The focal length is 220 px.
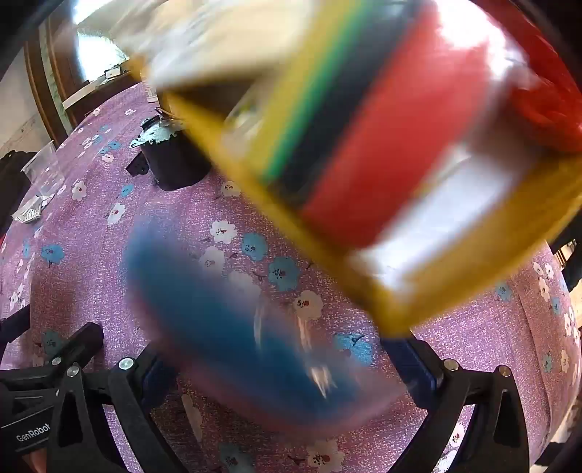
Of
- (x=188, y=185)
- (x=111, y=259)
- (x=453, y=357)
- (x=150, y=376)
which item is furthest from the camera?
(x=188, y=185)

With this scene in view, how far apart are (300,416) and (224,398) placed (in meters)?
0.038

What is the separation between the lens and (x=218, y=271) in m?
0.131

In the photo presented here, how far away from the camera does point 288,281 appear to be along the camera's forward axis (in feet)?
0.414

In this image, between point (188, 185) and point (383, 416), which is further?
point (188, 185)

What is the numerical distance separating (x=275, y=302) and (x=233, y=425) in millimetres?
71

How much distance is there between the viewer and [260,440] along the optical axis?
7.8 cm

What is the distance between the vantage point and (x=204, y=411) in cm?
8.5

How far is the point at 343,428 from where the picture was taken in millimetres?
80

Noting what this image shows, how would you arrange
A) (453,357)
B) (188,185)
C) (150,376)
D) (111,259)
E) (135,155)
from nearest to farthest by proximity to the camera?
1. (150,376)
2. (453,357)
3. (111,259)
4. (188,185)
5. (135,155)

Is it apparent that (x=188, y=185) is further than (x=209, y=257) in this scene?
Yes

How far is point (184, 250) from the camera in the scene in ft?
0.455

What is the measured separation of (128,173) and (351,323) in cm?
26.0

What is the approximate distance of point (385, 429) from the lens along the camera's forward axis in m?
0.078

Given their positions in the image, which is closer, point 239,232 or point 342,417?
point 342,417

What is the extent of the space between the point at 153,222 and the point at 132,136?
23.3 centimetres

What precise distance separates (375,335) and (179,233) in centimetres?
14.3

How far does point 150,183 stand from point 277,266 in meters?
0.155

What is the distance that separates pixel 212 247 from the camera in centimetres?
14.1

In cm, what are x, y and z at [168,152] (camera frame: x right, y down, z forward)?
(-9.1, -7.7, 14.3)

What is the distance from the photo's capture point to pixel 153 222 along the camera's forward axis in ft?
0.502

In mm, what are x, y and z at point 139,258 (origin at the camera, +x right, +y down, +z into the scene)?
(-105, 5, 133)

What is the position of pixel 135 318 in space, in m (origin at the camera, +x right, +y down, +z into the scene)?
(-0.092, 0.041, 0.109)
